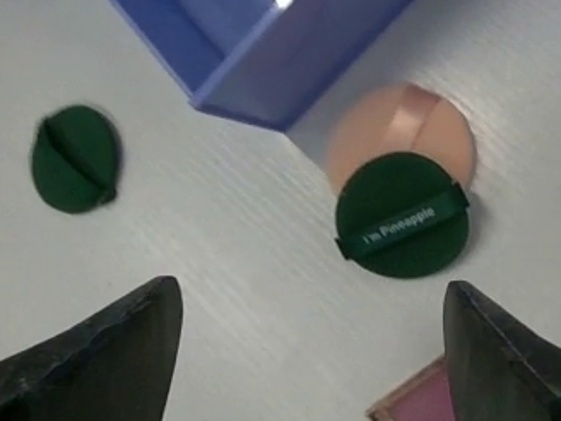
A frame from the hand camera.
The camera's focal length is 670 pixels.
If you compare the dark green round compact at (x=401, y=213) and the small pink palette at (x=413, y=418), the one nearest the gripper jaws is the dark green round compact.
